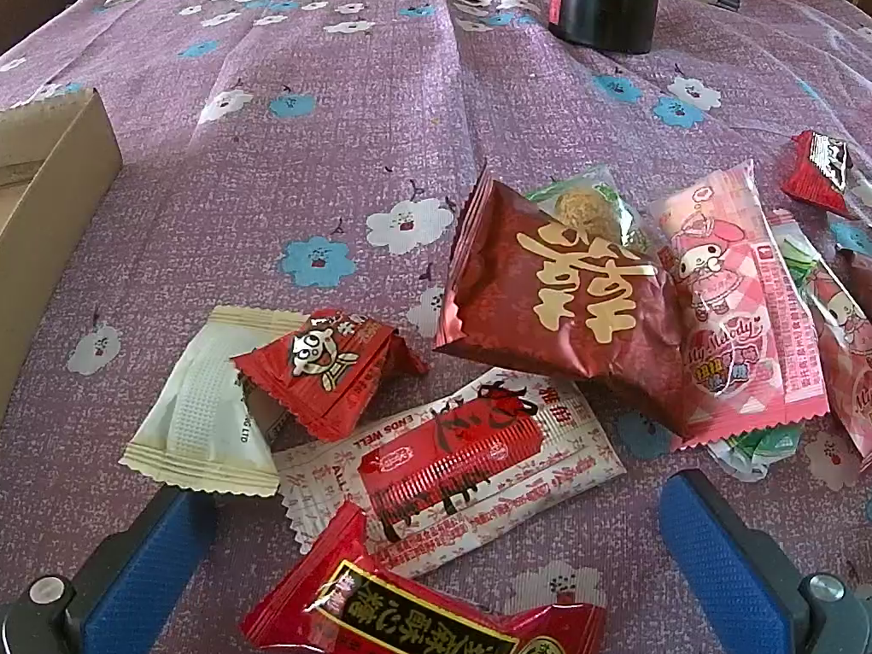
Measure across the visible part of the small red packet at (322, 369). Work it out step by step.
Real size: about 3.0 cm
Opposite edges: (280, 406), (378, 321)
Size in the image = sqrt((378 - 280)^2 + (406 - 321)^2) = 130 px
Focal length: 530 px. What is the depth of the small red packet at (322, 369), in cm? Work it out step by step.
Depth = focal length * real size / size in the image = 530 * 3.0 / 130 = 12.2 cm
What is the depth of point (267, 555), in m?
0.104
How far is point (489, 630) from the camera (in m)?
0.080
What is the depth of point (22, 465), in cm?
11.1
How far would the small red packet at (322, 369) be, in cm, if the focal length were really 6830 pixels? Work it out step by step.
Depth = focal length * real size / size in the image = 6830 * 3.0 / 130 = 157.6 cm
